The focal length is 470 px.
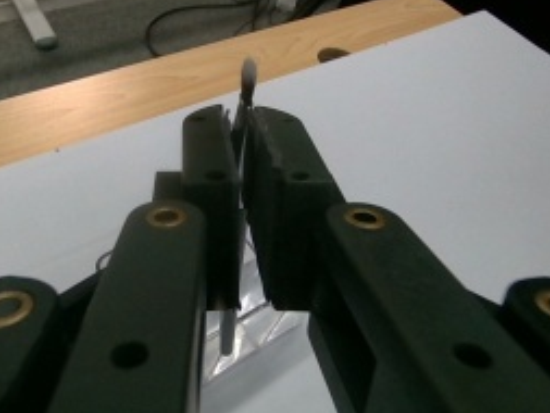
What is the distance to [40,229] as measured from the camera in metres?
0.329

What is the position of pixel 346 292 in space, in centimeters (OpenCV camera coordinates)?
(1.1, 1.3, 7.4)

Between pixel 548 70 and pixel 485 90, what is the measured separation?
0.370 feet

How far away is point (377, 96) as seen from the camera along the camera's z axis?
0.510 metres

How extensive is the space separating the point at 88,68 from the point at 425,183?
4.161 ft

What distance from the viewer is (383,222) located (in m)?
0.082

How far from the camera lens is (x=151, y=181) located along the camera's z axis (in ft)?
1.243

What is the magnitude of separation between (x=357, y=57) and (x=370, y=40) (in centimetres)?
7.8

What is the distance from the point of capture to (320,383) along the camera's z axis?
1.037 feet

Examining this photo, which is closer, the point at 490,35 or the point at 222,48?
the point at 222,48

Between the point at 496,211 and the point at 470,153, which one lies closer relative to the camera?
the point at 496,211

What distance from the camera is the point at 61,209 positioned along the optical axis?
34.3 cm

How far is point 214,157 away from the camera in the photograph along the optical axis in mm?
96

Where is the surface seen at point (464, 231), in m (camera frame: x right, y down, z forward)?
(0.158, 0.021, 0.425)

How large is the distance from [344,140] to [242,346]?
23.1 cm

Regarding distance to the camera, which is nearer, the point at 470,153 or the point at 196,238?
the point at 196,238

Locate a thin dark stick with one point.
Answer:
[246,94]

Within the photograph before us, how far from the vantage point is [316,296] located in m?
0.092
